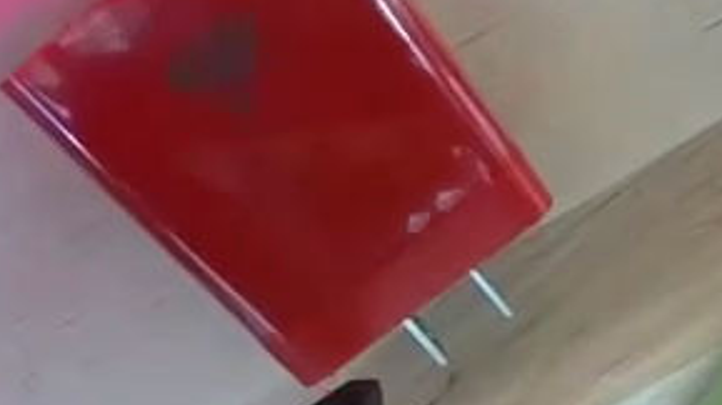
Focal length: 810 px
How far is the point at <276, 388> located from the point at <133, 251> in cm? About 3.5 cm.
Depth check: which is nearer the camera, the point at <148, 73> or the point at <133, 251>? The point at <148, 73>.
What's the difference between how far the point at <605, 318> is and how far the point at <473, 156> is from the camera in cm? About 4.0 cm.
